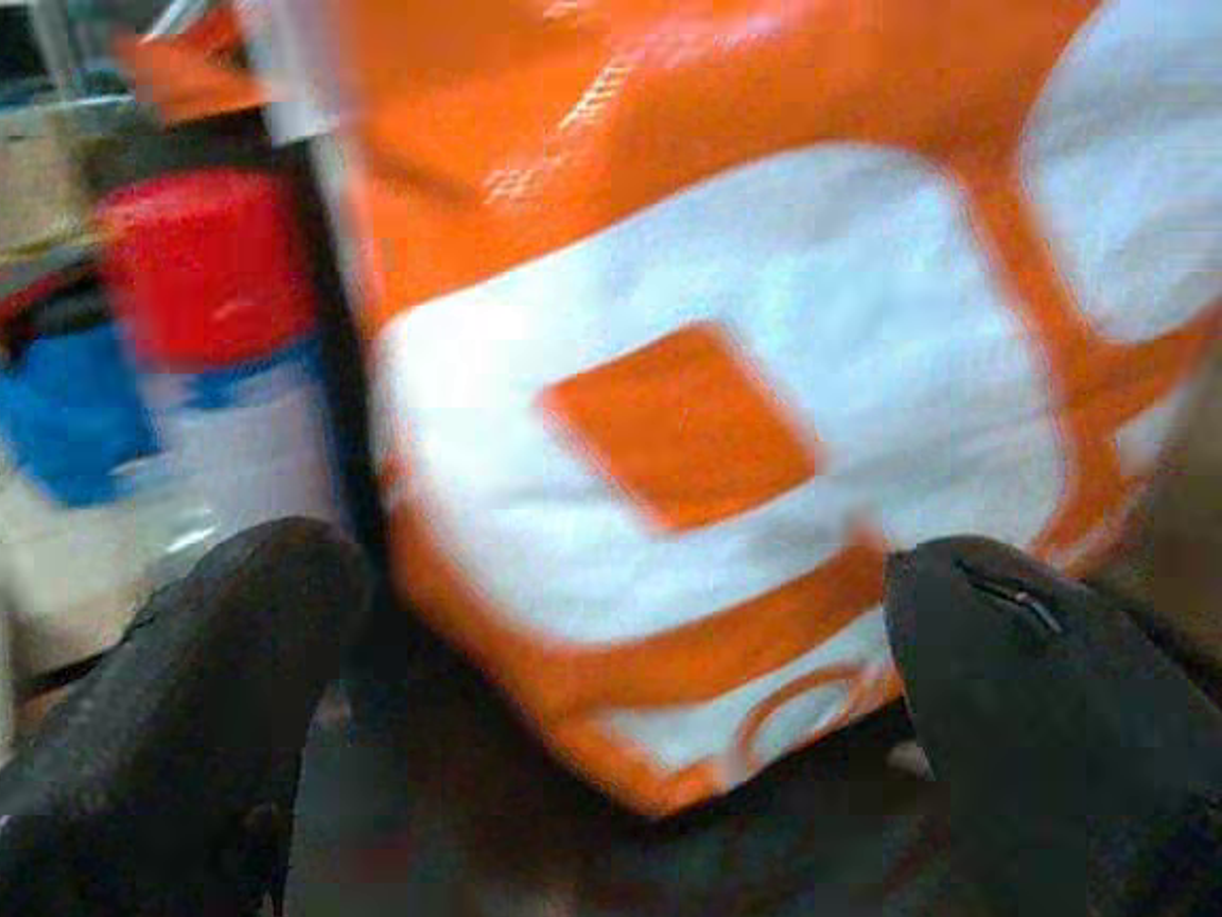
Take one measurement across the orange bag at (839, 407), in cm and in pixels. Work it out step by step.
Real size: about 29.0 cm
Endpoints: (376, 407), (1180, 407)
Apparent size = 1180 - 376 = 804 px
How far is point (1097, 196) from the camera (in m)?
0.23
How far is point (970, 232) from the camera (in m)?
0.22
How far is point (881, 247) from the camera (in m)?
0.22
